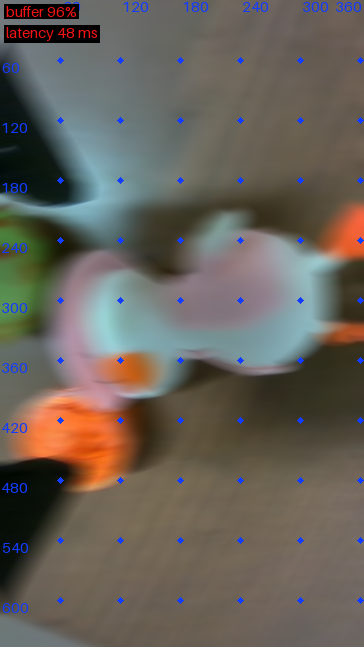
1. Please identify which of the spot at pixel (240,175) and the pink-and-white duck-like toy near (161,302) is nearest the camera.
The pink-and-white duck-like toy near (161,302), it seems.
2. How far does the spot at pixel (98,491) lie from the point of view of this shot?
About 18.6 cm.
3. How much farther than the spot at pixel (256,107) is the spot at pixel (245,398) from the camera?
2.6 cm, approximately.
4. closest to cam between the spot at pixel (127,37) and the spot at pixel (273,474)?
The spot at pixel (127,37), by the look of it.
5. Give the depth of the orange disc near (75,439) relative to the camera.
15.2 cm.
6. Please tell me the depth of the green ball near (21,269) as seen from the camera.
13.2 cm or so.
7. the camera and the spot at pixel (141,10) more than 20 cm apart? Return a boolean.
false
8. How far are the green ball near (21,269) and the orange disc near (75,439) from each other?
roughly 7.9 cm
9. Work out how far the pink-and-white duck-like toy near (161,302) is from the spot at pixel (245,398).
About 7.5 cm apart.
